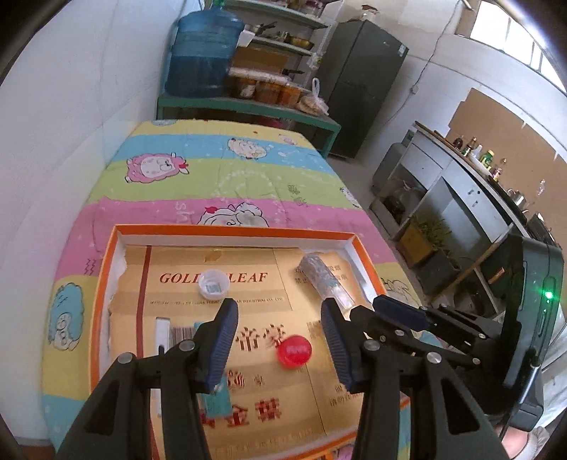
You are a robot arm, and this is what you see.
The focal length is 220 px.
[request] Need the farther of the red cap seen at (293, 350) and the white stick seen at (162, 333) from the camera.
[reply] red cap
[request] Is the floral flat case seen at (324, 278) farther from the camera than the green bench seen at (247, 107)?
[reply] No.
[request] Which would the camera see as farther away: the white cap seen at (213, 284) or the orange-rimmed box lid seen at (233, 230)?
[reply] orange-rimmed box lid
[request] The red cap seen at (293, 350) from the white cap seen at (213, 284), distance? Use mm.
[reply] 96
